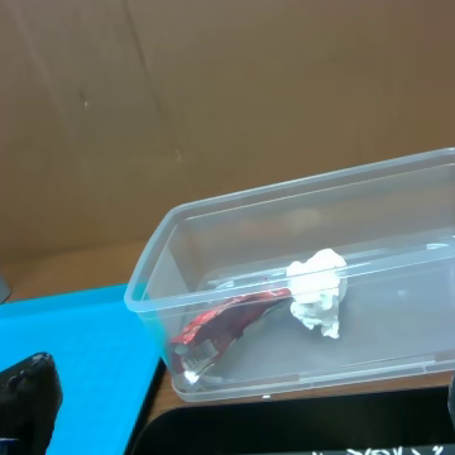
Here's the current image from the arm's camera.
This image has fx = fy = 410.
Operator: Please find the distance between the tissue and the gripper's fingertips. Roughly is fine.
Robot: 0.19 m
